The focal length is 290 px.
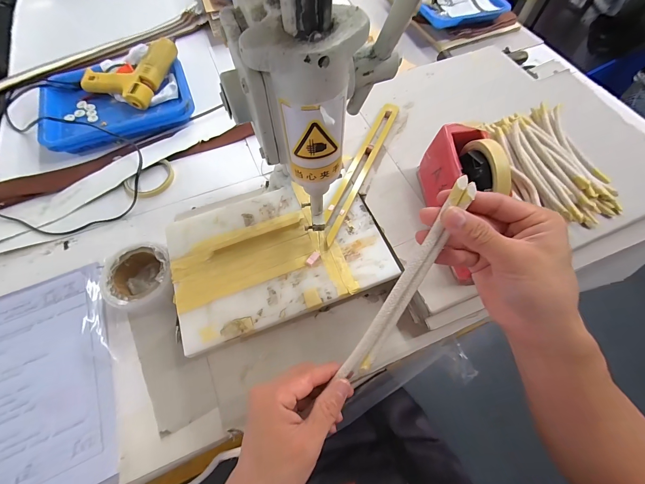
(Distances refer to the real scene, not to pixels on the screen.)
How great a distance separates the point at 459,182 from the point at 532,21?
1.965 meters

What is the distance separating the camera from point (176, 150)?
0.558 metres

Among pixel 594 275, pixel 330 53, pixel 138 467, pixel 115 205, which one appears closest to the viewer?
pixel 330 53

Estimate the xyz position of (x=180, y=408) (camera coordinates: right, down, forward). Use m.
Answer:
(-0.186, 0.217, 0.375)

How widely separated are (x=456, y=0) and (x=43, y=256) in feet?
3.395

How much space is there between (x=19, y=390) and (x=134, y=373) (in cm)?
14.4

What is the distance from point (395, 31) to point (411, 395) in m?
0.630

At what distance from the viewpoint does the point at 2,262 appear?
46.4 centimetres

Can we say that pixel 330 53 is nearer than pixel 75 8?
Yes

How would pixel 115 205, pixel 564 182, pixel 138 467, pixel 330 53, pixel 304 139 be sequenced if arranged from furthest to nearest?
pixel 115 205, pixel 564 182, pixel 138 467, pixel 304 139, pixel 330 53

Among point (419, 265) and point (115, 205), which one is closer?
point (419, 265)

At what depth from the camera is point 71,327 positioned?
1.363 ft

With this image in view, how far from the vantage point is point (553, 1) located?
1438mm

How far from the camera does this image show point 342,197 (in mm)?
446

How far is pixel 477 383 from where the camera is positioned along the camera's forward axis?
486 millimetres

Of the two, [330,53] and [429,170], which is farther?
[429,170]

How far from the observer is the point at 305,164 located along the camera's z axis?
0.267m

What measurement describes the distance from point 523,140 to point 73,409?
74.7 centimetres

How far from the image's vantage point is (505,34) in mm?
730

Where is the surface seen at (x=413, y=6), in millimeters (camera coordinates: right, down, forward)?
(66, -171, 209)

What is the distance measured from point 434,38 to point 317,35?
2.229 feet

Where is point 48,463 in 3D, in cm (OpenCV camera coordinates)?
(-33.5, 27.0, 35.1)

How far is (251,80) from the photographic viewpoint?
0.201 metres
